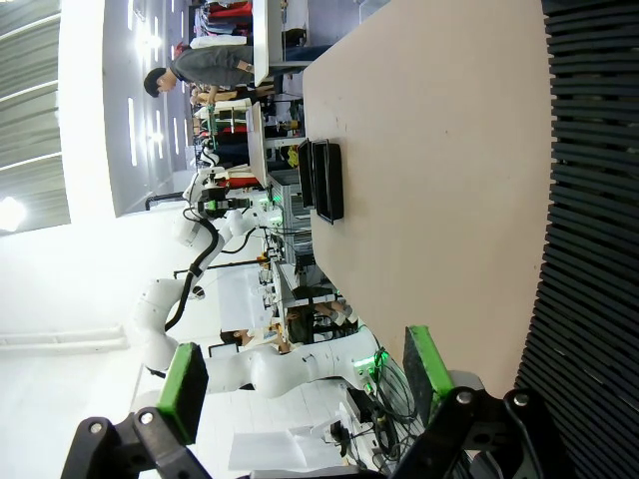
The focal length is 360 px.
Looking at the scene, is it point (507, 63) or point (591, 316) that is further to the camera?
point (507, 63)

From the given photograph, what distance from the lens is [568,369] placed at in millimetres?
224

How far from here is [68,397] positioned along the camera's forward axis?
3276mm

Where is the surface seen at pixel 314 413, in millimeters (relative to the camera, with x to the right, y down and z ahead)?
(-65, 1628, 3279)

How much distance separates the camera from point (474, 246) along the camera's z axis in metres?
0.369

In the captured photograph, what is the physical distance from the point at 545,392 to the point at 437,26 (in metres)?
0.401

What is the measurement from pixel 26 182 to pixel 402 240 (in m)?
4.737

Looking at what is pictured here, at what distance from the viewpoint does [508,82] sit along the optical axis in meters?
0.275

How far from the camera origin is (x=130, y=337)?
4151 mm

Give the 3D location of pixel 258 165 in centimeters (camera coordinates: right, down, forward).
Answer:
(-46.7, -61.1, 263.2)

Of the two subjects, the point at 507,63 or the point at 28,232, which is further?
the point at 28,232

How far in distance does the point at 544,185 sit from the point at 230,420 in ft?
11.614

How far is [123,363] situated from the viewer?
12.811 feet

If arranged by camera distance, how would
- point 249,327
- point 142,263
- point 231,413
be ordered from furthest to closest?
point 142,263 → point 231,413 → point 249,327

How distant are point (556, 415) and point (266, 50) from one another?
77.68 inches

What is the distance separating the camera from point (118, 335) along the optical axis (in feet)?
13.398

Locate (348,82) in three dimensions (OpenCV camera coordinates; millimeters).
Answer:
(55, -322, 658)

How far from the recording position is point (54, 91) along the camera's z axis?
3.185 metres

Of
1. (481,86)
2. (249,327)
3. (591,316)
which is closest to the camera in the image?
(591,316)

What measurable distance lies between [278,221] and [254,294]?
0.605m

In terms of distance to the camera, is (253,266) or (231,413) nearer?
(253,266)

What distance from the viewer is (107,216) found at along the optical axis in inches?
148.45

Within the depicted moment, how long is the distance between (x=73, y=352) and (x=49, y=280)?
3.361ft
